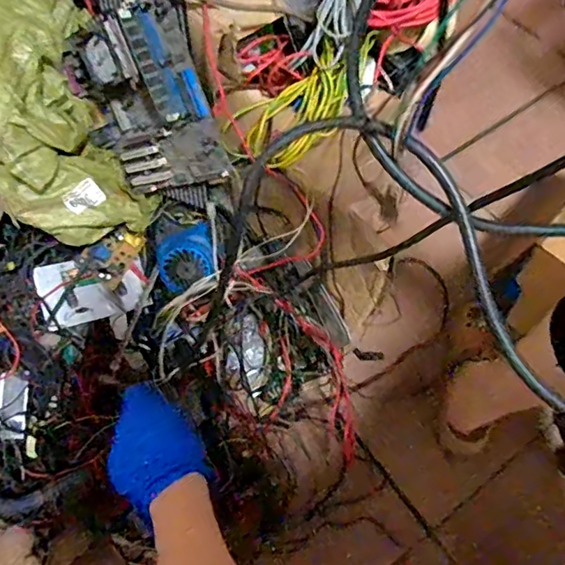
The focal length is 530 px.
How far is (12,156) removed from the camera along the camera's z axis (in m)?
0.640

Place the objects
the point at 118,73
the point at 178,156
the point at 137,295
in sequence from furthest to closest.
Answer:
the point at 137,295 > the point at 178,156 > the point at 118,73

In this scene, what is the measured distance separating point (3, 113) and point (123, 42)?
0.168 m

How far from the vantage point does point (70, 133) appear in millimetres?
712

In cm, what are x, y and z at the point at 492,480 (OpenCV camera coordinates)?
(30.9, 29.2, 81.9)

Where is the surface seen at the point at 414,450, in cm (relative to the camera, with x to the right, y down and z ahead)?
(20.4, 26.1, 85.0)

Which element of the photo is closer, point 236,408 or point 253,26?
point 253,26

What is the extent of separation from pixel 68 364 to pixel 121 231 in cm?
21.6

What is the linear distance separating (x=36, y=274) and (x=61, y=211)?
13.1 centimetres

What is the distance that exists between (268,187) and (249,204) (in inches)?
1.50

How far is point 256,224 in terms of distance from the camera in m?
0.814

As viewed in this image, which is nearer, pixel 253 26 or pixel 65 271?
pixel 253 26

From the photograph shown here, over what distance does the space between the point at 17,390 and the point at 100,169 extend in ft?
1.079

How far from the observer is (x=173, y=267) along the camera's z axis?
85.7 centimetres

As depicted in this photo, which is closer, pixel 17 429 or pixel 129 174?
pixel 17 429

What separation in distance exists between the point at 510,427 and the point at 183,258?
0.561m

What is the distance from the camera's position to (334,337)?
837mm

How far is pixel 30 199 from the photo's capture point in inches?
27.36

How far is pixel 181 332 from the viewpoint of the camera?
0.869m

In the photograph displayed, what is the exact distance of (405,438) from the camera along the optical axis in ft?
2.811

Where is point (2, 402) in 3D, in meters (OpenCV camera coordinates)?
(-0.377, 0.161, 0.702)

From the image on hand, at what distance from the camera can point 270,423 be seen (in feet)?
2.804

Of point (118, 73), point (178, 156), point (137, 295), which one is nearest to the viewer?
point (118, 73)
